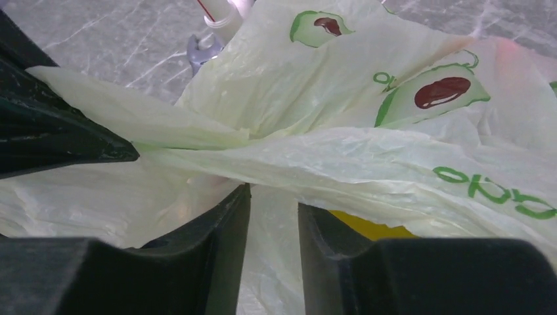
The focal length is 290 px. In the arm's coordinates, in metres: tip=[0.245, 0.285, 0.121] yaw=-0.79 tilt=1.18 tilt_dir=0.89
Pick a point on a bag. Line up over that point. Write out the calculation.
Bag: pixel (379, 117)
Spot straight below the gripper: (272, 191)
Error right in the image: about 0.058 m
Error up in the image: about 0.038 m
Image right, in the arm's axes = (cos(yaw), sin(yaw)) = (cos(-0.79), sin(-0.79)) = (0.704, -0.710)
Image up, in the arm's axes = (-sin(yaw), cos(yaw)) = (0.710, 0.704)
Move = error right * image right + error up * image up = 0.058 * (0.704, -0.710) + 0.038 * (0.710, 0.704) = (0.068, -0.014) m
Target = tip + move = (0.245, 0.285) + (0.068, -0.014) = (0.313, 0.271) m
Distance to move = sqrt(0.068^2 + (-0.014)^2) = 0.069 m
Lined up to begin with (within 0.02 m)? 0.069 >= 0.02, so no
